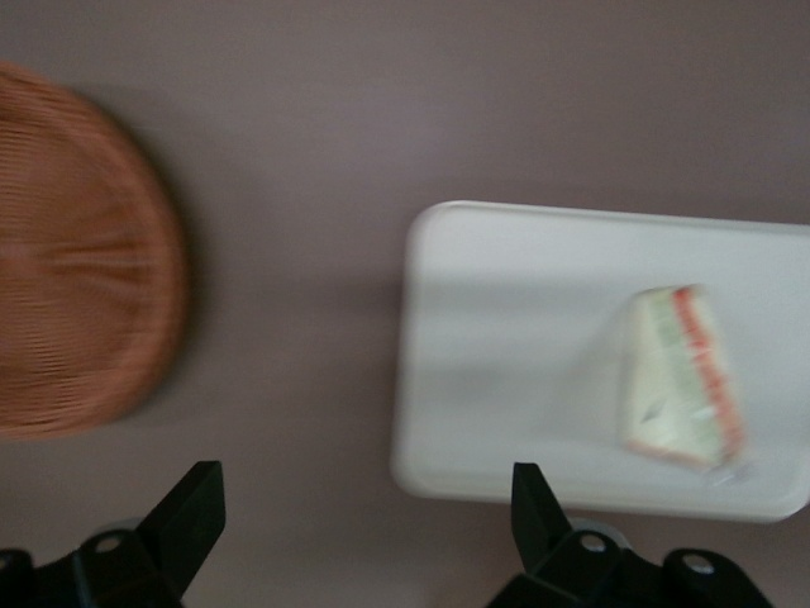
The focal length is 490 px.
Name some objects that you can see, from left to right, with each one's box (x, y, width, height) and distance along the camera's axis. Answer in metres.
- brown wicker basket: [0, 63, 187, 375]; 0.416 m
- white rectangular tray: [392, 201, 418, 320]; 0.423 m
- wrapped sandwich: [624, 285, 121, 185]; 0.417 m

